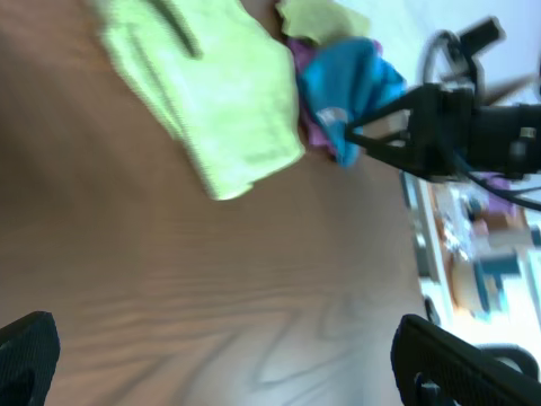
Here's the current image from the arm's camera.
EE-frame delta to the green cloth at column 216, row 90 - 0 cm to the left, then 2 cm up, then 28 cm forward
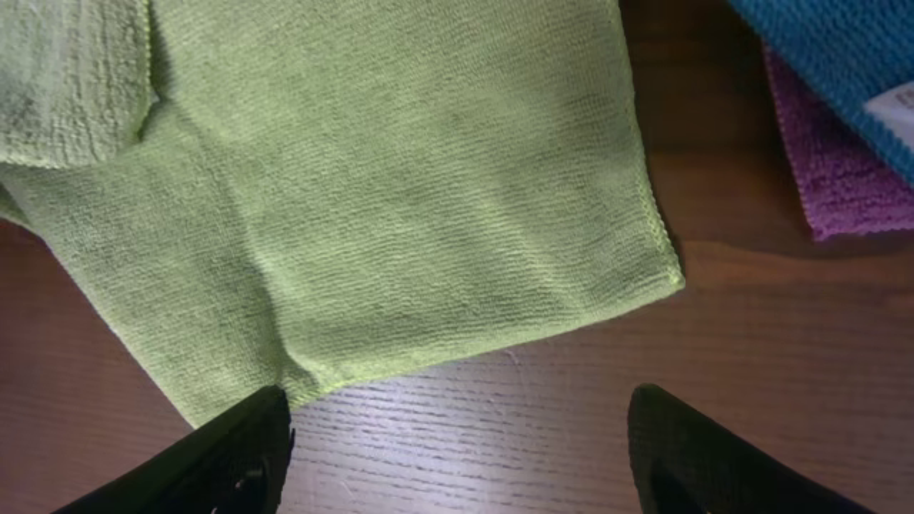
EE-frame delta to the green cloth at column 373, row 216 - 3 cm to the left, then 1 cm up, then 9 cm forward
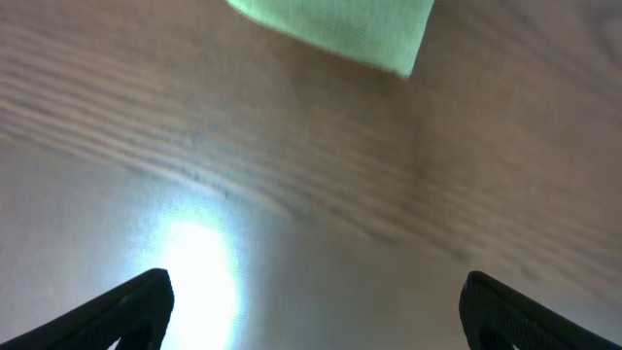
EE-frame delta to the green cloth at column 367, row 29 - 4 cm to the right, then 7 cm up, then 20 cm forward
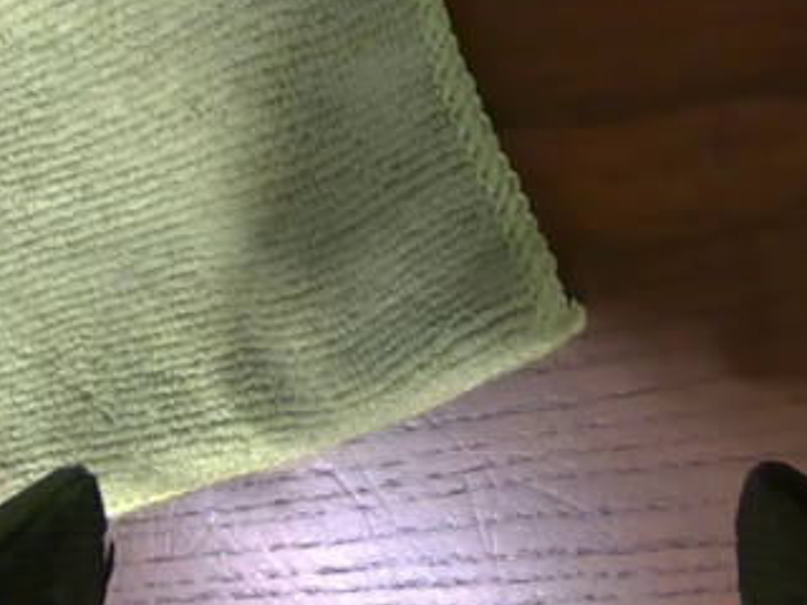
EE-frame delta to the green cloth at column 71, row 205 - 5 cm to the left, then 2 cm up, then 4 cm forward
